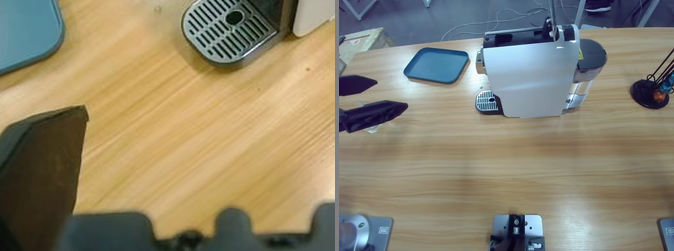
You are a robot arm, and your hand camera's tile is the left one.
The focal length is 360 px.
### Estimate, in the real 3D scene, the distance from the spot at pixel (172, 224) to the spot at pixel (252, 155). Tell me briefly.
Looks like 0.098 meters.

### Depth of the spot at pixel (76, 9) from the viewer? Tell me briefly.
Approximately 0.440 meters.

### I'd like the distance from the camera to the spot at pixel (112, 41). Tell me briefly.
The depth is 0.416 meters.

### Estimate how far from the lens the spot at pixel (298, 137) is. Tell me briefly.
Roughly 0.340 meters from the viewpoint.

